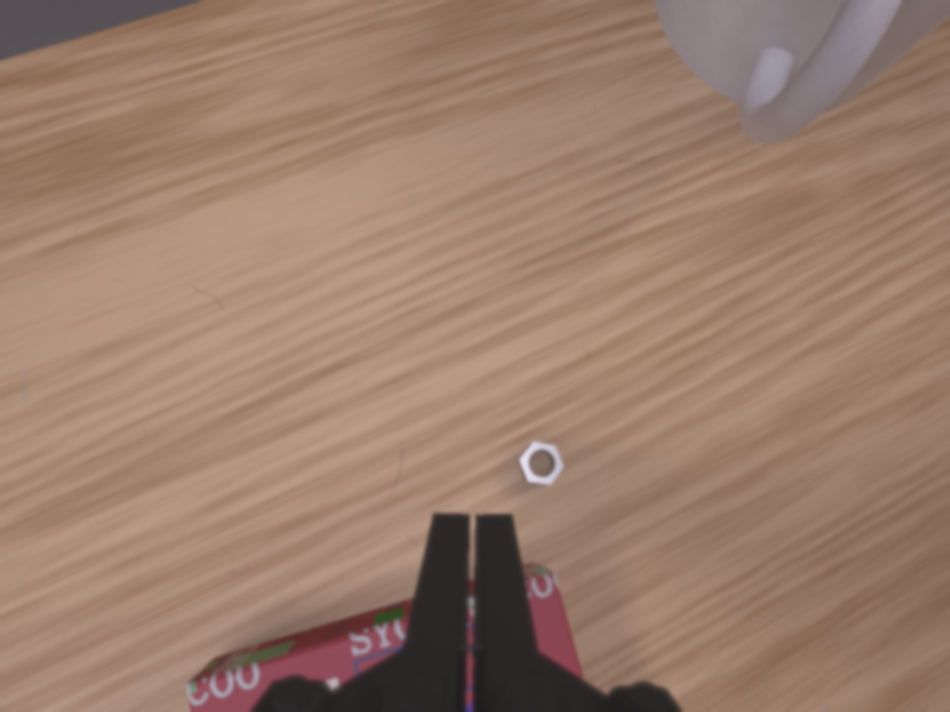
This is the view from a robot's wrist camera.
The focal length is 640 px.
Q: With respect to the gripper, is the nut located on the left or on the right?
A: right
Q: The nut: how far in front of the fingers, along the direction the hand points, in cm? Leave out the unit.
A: 3.7
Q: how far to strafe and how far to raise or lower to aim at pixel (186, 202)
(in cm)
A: 7.4 to the left, then 6.0 up
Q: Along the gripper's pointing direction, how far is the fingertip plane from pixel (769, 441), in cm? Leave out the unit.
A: 5.0
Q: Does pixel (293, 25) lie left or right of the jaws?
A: left
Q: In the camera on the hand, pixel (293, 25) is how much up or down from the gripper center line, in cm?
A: 10.6 up
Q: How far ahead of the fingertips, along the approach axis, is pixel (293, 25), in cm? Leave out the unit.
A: 9.2
